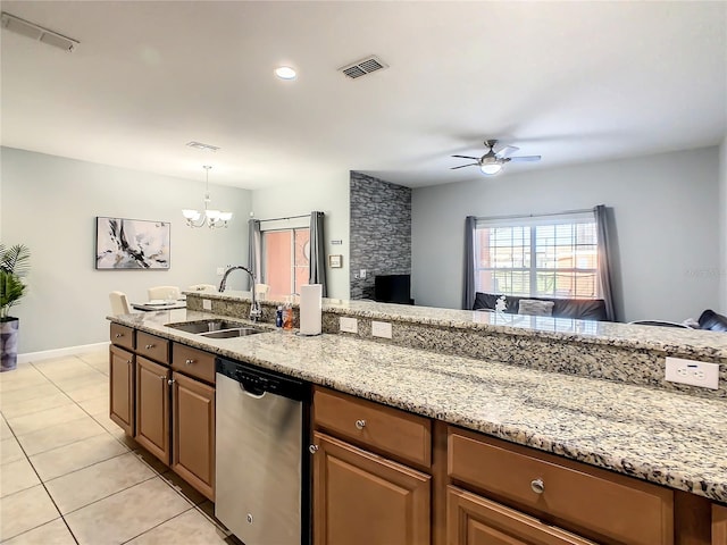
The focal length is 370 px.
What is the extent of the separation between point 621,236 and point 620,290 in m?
0.72

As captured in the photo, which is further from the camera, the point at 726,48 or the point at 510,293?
the point at 510,293

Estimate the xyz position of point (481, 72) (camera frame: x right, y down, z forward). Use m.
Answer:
(0.85, -1.46, 2.70)

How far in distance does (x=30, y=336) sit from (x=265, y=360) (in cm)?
511

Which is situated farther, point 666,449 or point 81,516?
point 81,516

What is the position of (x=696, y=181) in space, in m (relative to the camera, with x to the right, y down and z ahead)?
(4.08, -1.12, 4.55)

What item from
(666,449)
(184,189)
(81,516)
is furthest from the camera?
(184,189)

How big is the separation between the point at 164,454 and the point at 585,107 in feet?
13.8

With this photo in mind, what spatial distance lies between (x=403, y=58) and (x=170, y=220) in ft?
16.5

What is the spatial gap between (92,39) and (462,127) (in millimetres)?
3101

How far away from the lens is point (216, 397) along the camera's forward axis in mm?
1824

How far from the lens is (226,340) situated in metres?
2.01

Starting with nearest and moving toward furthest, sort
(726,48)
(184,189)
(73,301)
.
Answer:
(726,48) < (73,301) < (184,189)

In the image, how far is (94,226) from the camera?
17.5ft

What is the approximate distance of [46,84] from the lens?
2.91 meters

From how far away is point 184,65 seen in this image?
262 centimetres

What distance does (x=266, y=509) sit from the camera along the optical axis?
5.17ft

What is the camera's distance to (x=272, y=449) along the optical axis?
61.3 inches

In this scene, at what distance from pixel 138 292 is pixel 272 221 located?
8.22ft

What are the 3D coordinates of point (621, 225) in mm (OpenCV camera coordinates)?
(3491, -637, 5020)

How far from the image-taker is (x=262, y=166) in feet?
17.8

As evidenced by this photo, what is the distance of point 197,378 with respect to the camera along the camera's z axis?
1.97 meters

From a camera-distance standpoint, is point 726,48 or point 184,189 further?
point 184,189
